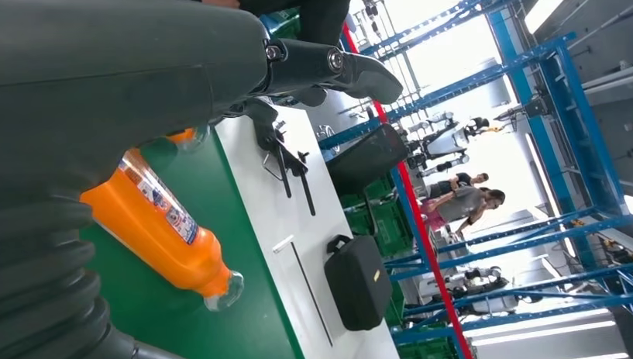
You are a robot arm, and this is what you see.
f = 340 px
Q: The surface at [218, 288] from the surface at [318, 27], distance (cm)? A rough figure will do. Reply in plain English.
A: The straight-line distance between the surface at [218, 288] and the surface at [318, 27] is 87 cm.
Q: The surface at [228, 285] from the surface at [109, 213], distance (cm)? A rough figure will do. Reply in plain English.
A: The straight-line distance between the surface at [228, 285] and the surface at [109, 213] is 19 cm.
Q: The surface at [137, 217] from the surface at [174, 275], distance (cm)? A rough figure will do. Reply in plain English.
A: The straight-line distance between the surface at [137, 217] and the surface at [174, 275] is 8 cm.
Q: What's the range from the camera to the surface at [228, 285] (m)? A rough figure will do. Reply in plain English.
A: The range from the camera to the surface at [228, 285] is 0.45 m.
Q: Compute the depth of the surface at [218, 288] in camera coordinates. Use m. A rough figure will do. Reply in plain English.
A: The camera is separated from the surface at [218, 288] by 0.44 m.
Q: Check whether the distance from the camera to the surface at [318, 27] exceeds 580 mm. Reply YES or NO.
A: YES
